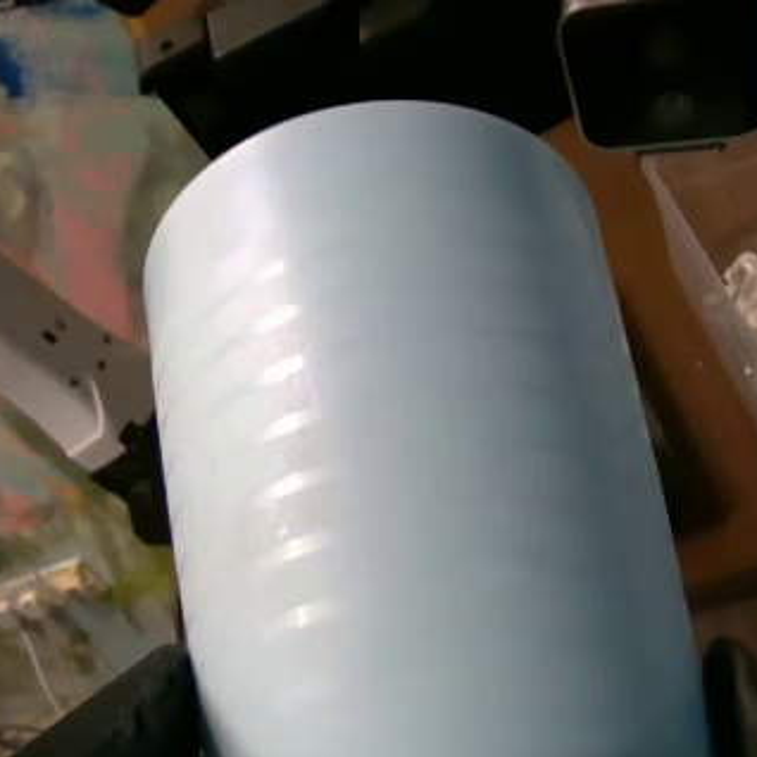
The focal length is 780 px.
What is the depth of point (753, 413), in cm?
49.6
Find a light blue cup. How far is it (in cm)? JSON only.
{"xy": [427, 570], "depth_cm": 7.6}
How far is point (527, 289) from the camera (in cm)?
9.0
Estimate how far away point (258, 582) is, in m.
0.082
